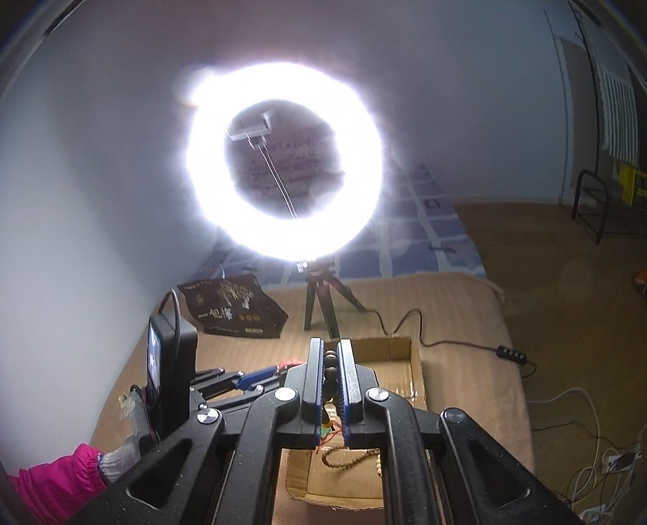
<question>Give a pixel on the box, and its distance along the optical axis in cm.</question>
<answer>416,375, 33.7 centimetres</answer>
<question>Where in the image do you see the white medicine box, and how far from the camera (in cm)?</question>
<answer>I can't see the white medicine box here.</answer>
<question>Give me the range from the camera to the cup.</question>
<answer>I'd need a view that shows the cup, and this one doesn't.</answer>
